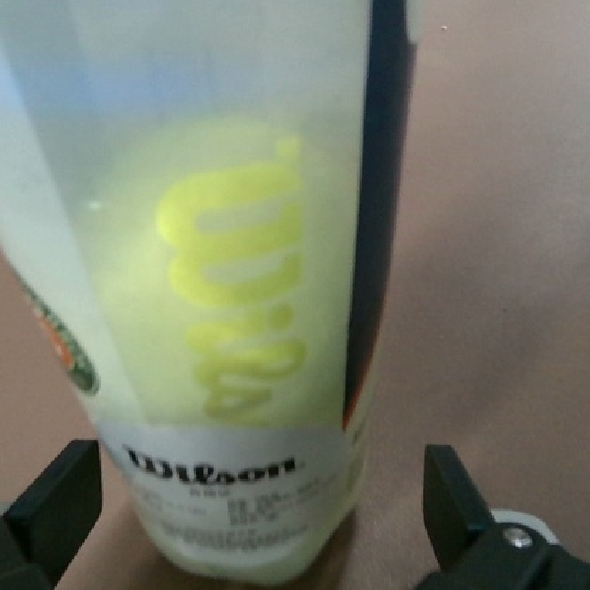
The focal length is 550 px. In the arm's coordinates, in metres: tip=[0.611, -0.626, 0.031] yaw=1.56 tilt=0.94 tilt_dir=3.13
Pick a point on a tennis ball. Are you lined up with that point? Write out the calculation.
Tennis ball: pixel (223, 278)
Spot straight below the gripper: (269, 524)
Offset right in the image ≈ 0.001 m
Offset up in the image ≈ -0.024 m (measured parallel to the ground, though from here the point appears above the landing spot)
Image right, in the arm's axes = (cos(yaw), sin(yaw)) = (cos(1.56), sin(1.56)) = (0.011, 1.000)
Image up, in the arm's axes = (-sin(yaw), cos(yaw)) = (-1.000, 0.011)
Move = offset right × image right + offset up × image up = 0.001 × (0.011, 1.000) + (-0.024) × (-1.000, 0.011) = (0.024, 0.001) m
Target = tip + move = (0.611, -0.626) + (0.024, 0.001) = (0.635, -0.625) m
Length of the move = √(0.024² + 0.001²) = 0.024 m
Lined up (within 0.02 m)? 0.024 ≥ 0.02, so no
